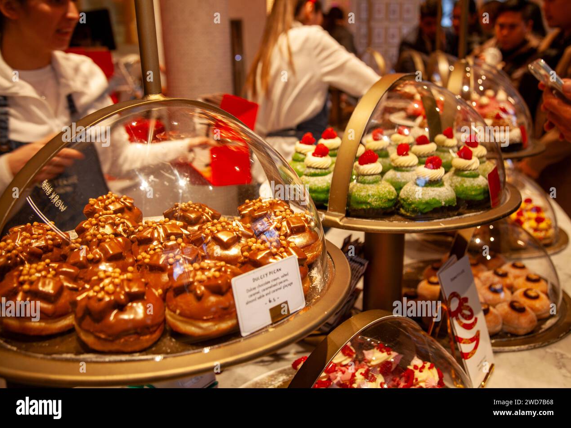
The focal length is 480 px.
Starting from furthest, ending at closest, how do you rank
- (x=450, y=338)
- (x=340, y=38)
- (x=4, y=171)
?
(x=340, y=38), (x=4, y=171), (x=450, y=338)

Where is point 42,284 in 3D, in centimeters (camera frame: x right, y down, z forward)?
(-52, 15, 104)

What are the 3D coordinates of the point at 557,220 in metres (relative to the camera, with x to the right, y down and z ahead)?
(1.86, 0.04, 3.32)

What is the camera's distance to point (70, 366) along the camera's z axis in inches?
35.8

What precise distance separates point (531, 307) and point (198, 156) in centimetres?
163

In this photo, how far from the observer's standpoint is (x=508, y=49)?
4.78m

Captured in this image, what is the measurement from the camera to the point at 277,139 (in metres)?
3.25

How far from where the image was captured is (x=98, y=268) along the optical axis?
1.10 meters

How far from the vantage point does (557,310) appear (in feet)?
7.29

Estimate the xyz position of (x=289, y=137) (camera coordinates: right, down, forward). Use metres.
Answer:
(0.03, -0.52, 3.26)

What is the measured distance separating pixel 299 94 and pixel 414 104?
3.25 feet

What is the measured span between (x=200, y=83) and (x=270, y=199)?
3.11 metres

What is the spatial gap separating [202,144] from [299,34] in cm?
195

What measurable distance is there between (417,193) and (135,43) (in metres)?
7.06

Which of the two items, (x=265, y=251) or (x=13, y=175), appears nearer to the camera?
(x=265, y=251)

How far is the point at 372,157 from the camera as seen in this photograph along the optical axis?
1.77 metres

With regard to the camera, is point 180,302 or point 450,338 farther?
point 450,338

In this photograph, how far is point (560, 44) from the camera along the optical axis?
12.3 ft

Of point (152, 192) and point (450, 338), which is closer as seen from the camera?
point (152, 192)

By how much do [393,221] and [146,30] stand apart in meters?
0.98

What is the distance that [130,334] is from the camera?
3.20 feet

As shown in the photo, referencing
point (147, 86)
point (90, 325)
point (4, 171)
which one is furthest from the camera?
point (4, 171)

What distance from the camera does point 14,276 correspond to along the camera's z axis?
3.54 ft
